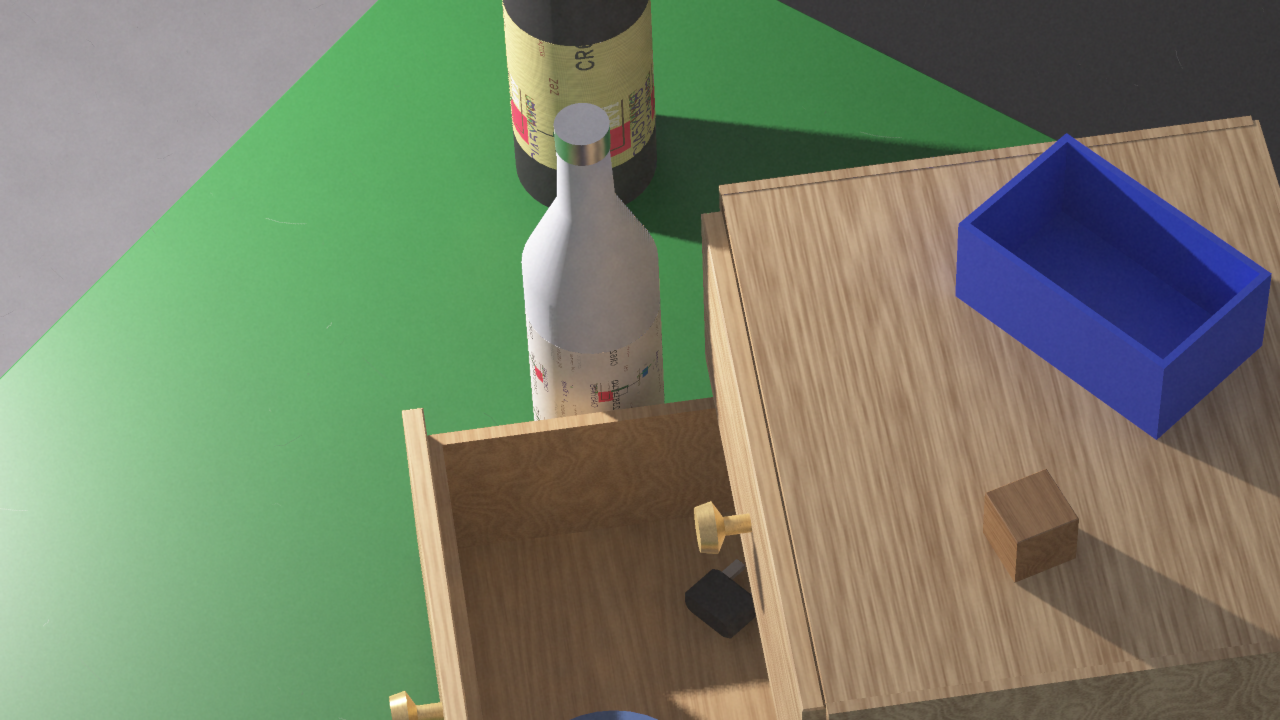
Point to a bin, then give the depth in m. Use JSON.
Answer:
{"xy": [1112, 285], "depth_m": 2.287}

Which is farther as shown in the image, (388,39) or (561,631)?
(388,39)

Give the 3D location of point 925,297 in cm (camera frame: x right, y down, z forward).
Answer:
(14.9, -3.3, 229.0)

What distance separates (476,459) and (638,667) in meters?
0.15

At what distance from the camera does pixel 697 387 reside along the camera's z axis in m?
2.61

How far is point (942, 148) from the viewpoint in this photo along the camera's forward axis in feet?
8.92

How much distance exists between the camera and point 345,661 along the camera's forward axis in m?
2.50

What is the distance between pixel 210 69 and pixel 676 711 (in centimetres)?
164.5

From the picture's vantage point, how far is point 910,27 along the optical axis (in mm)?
3047

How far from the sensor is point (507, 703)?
8.084 feet

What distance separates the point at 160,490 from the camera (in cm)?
257.5

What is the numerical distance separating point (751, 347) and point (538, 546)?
0.27 metres

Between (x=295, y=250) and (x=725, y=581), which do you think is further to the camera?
(x=295, y=250)

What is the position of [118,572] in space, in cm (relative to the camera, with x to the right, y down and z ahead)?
(-30.3, 12.3, 253.9)

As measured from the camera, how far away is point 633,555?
8.281 feet

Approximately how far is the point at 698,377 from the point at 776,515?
1.328 ft

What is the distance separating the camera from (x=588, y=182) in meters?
2.36

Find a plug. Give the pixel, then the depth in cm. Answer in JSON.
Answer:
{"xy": [722, 601], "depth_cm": 248.0}

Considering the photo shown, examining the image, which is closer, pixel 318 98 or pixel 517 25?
pixel 517 25
